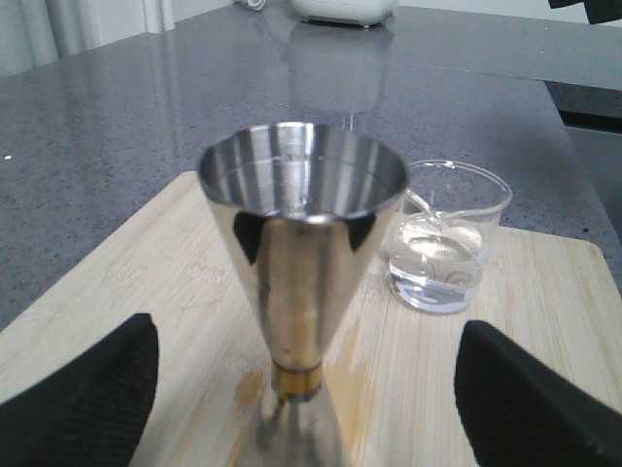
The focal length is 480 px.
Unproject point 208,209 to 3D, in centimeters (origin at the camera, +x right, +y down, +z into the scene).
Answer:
(-6.5, -0.3, 30.4)

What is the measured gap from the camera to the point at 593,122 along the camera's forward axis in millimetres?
695

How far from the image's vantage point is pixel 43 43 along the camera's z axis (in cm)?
61.4

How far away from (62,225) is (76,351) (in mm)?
135

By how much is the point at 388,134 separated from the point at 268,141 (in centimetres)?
37.0

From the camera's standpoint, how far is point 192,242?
27.3 centimetres

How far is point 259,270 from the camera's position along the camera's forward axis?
0.336 feet

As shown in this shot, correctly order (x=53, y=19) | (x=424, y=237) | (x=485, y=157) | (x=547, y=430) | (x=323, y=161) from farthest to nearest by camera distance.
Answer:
(x=53, y=19)
(x=485, y=157)
(x=424, y=237)
(x=323, y=161)
(x=547, y=430)

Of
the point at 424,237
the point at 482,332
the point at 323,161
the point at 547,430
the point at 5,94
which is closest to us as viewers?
the point at 547,430

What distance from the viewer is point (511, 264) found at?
0.892ft

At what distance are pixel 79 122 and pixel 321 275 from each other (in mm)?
437

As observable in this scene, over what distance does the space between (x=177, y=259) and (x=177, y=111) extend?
283 mm

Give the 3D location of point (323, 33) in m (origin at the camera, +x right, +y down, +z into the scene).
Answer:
(0.021, -0.330, 0.882)

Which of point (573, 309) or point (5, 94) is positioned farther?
point (5, 94)

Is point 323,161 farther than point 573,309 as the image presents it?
No

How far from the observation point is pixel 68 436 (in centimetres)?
7.2

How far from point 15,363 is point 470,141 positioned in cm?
41.5

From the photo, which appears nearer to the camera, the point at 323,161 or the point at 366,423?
the point at 323,161

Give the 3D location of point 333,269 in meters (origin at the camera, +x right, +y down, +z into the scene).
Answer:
(0.005, 0.011, 0.100)

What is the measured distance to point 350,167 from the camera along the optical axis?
12.5cm

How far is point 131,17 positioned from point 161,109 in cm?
35.5

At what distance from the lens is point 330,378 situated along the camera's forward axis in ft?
0.651

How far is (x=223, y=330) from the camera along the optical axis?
0.217 meters
